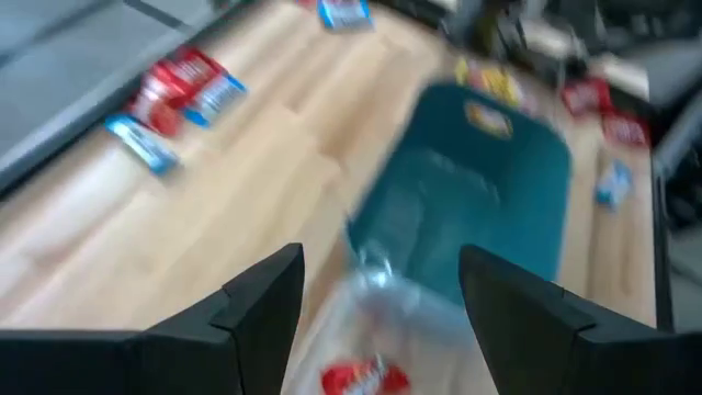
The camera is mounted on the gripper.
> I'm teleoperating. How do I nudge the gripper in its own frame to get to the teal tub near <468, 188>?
right 5.9 inches, down 3.8 inches, forward 14.7 inches
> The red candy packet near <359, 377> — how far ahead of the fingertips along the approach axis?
about 6.1 inches
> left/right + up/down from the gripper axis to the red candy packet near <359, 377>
left 0.2 inches, down 8.3 inches
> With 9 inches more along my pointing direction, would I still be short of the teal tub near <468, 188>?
yep
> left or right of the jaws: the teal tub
right
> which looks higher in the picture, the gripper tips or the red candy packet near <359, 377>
the gripper tips
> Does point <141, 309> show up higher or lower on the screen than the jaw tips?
lower
